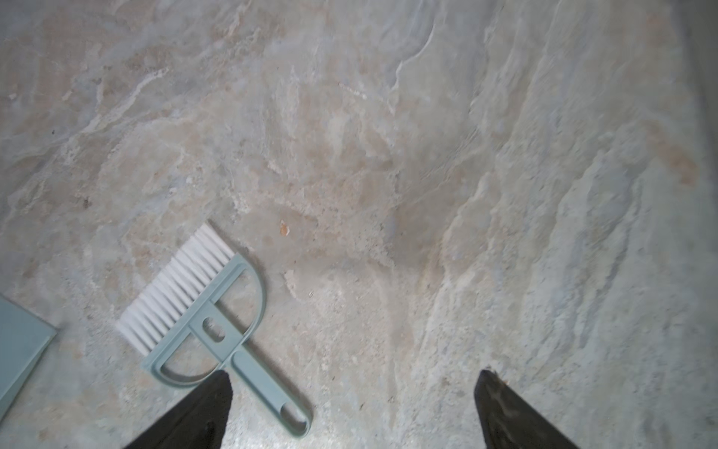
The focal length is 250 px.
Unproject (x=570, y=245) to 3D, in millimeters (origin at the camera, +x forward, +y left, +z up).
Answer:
(196, -175, -2)

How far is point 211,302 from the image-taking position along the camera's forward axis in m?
0.20

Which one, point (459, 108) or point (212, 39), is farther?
point (212, 39)

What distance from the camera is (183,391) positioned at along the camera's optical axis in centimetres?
19.8

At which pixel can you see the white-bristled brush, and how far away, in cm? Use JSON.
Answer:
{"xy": [195, 307], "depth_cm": 20.3}

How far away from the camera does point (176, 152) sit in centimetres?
22.3

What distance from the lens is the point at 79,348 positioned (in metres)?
0.21

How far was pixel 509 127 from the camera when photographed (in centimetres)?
21.0

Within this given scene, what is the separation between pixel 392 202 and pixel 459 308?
0.09 meters

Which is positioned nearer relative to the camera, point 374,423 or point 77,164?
point 374,423

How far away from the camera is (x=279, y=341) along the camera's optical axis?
19.9 cm

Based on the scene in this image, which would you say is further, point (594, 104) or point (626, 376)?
point (594, 104)

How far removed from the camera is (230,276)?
8.12 inches

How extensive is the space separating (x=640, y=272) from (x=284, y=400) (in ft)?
0.94

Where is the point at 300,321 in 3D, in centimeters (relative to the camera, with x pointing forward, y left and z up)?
(20.0, 3.6, -5.8)

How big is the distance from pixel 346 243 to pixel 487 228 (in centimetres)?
11.4

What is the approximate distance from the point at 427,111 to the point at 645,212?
0.18m

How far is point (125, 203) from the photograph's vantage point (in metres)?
0.22
